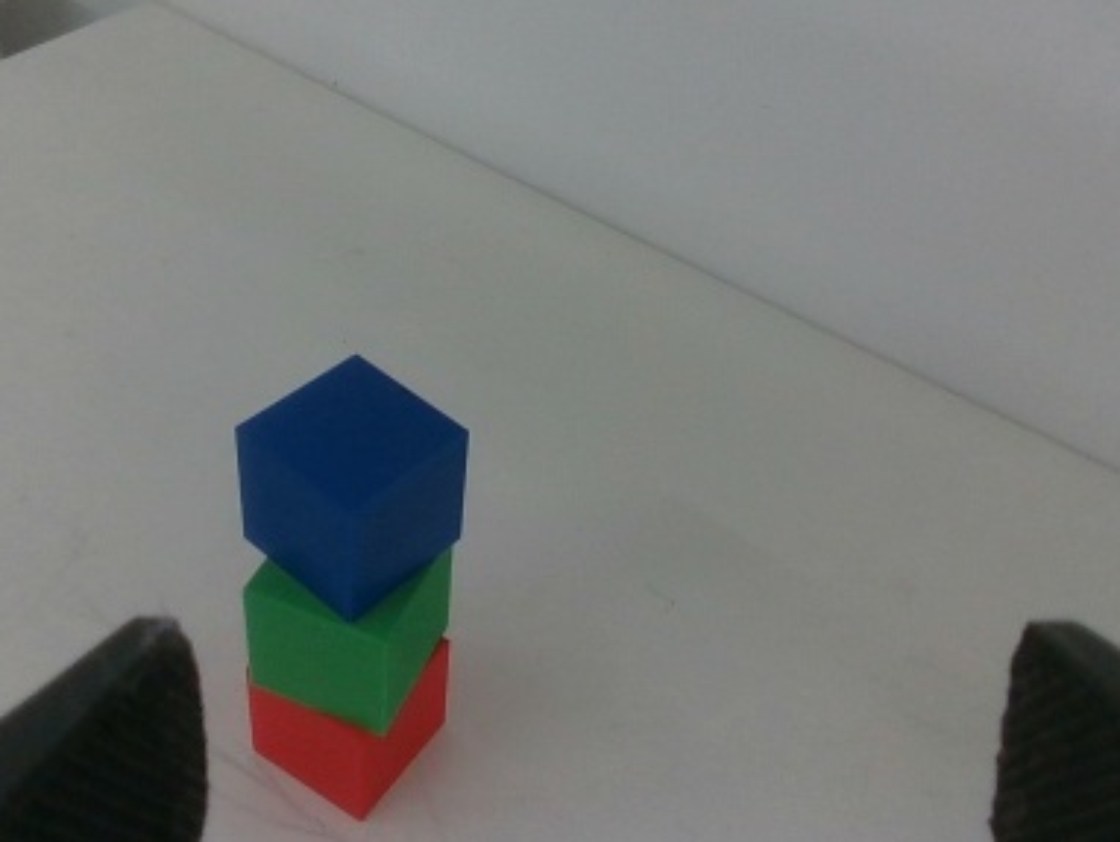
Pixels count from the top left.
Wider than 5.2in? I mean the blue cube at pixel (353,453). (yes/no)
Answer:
no
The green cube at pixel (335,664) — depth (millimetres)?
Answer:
approximately 423mm
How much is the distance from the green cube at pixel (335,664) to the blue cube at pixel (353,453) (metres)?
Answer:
approximately 0.08m
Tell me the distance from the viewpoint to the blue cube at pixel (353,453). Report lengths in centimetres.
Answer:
approximately 39cm
